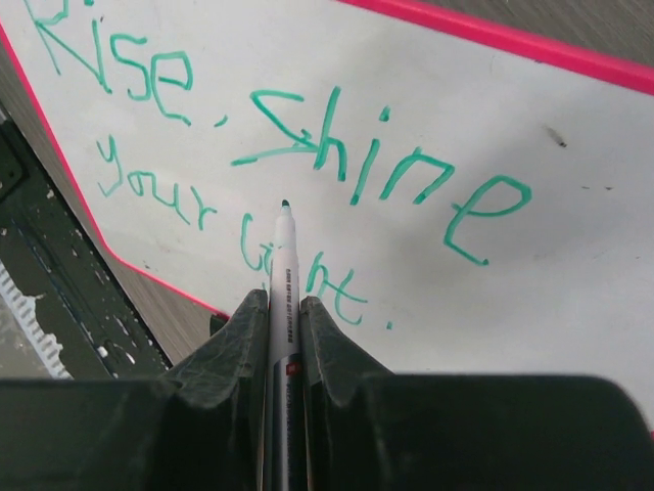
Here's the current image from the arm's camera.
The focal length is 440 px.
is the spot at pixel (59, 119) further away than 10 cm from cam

yep

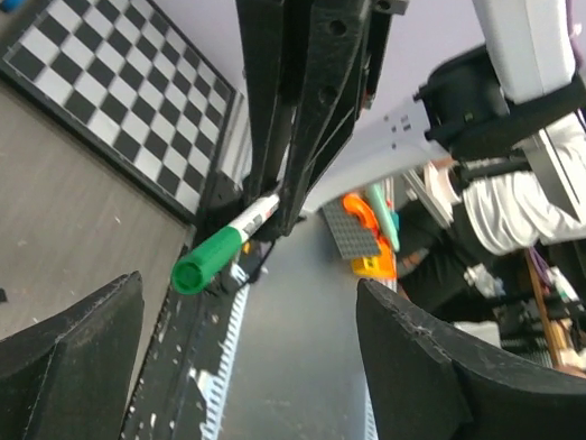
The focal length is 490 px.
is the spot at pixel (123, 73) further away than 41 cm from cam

yep

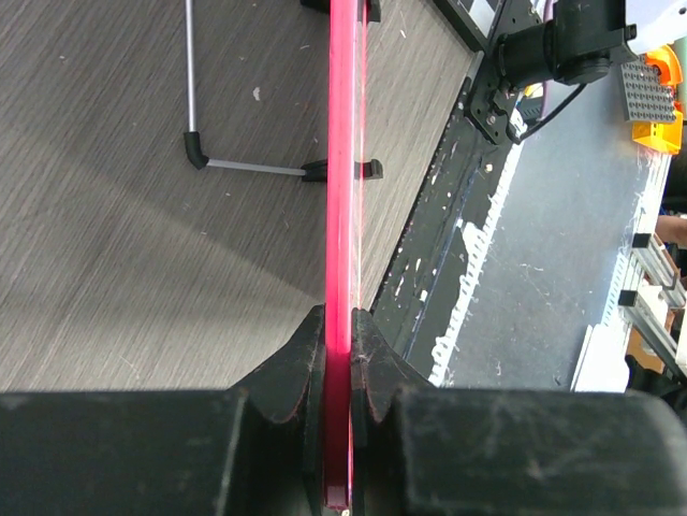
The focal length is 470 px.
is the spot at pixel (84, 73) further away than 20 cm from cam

yep

